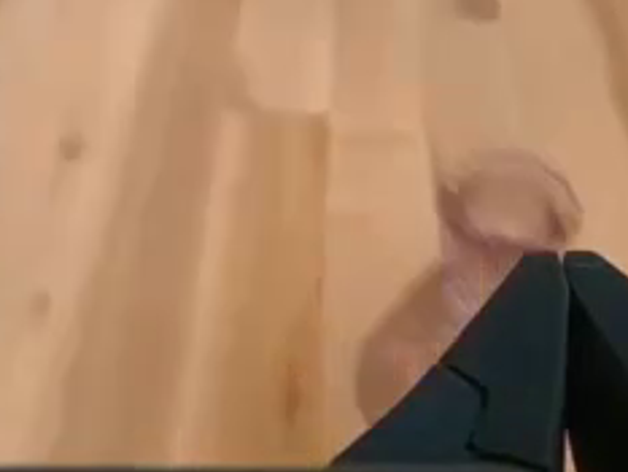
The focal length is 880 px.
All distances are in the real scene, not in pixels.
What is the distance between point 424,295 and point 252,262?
0.066 metres

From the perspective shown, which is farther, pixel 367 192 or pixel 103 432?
pixel 367 192

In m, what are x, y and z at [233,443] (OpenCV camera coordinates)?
(-0.024, 0.065, 0.293)

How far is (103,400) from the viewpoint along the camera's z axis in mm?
303

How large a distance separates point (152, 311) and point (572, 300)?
252mm

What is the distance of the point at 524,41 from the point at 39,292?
0.848 ft

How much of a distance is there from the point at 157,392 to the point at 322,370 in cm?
5.3

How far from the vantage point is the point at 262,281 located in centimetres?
33.5

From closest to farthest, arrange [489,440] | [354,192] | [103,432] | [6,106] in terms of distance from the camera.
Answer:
[489,440], [103,432], [354,192], [6,106]

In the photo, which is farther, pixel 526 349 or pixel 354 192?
pixel 354 192

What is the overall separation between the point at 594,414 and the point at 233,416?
0.225 metres

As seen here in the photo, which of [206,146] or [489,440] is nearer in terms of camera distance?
[489,440]

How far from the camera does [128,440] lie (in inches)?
11.56

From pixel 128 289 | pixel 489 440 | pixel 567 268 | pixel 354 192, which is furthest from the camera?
pixel 354 192

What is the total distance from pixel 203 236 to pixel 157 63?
109 mm

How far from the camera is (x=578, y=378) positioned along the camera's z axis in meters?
0.086

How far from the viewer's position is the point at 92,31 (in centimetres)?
43.3

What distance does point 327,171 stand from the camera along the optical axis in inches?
14.71

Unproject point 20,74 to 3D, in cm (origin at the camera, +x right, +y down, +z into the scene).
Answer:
(-12.7, -7.2, 41.0)

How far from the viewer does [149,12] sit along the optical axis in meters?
0.445

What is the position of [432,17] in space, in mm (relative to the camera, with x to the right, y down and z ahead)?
(62, -115, 451)

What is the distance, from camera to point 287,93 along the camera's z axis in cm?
40.7

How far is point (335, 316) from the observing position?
1.067ft
